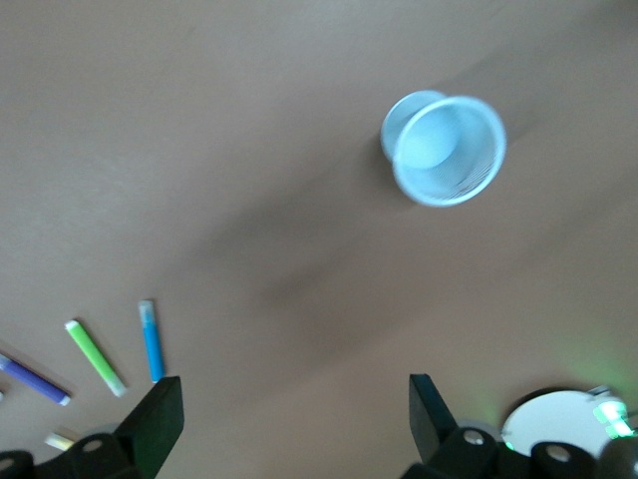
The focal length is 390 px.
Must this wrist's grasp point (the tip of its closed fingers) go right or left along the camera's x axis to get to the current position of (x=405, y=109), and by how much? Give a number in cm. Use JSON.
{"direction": "right", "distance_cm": 9.3}

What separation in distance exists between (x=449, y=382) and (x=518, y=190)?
290 mm

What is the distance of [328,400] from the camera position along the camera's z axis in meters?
0.570

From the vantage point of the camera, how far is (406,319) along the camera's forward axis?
1.661ft

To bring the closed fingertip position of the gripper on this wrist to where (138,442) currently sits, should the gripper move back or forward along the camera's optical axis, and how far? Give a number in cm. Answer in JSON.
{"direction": "back", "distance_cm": 4.9}

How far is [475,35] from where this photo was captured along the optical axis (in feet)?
1.204

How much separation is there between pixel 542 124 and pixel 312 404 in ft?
1.553

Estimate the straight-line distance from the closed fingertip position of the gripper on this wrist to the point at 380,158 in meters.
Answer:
0.304

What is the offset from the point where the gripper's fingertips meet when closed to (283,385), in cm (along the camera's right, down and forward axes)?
(-4.4, 15.0, 39.5)

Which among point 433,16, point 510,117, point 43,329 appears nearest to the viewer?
point 433,16

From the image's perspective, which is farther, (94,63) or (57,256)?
(57,256)

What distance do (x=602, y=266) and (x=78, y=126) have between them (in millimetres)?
628

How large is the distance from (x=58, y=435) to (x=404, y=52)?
0.741m

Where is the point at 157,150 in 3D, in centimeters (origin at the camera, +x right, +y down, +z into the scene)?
(-17.9, -9.9, 41.8)

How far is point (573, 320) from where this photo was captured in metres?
0.504

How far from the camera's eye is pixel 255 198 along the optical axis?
0.439 meters

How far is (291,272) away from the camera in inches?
18.87

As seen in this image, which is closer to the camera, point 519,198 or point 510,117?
point 510,117

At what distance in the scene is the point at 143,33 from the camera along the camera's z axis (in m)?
0.370

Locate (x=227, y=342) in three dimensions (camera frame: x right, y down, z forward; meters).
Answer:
(-0.128, 0.139, 0.527)

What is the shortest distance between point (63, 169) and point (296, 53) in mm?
289

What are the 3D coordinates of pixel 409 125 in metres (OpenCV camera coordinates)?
(0.070, -0.093, 0.309)

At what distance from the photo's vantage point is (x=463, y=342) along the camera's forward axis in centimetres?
52.2

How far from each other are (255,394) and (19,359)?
33.9 cm

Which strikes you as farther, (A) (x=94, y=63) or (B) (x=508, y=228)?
(B) (x=508, y=228)

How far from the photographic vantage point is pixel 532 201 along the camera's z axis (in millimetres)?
436

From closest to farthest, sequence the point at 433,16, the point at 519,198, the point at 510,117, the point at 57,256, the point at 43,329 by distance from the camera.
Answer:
the point at 433,16 < the point at 510,117 < the point at 519,198 < the point at 57,256 < the point at 43,329
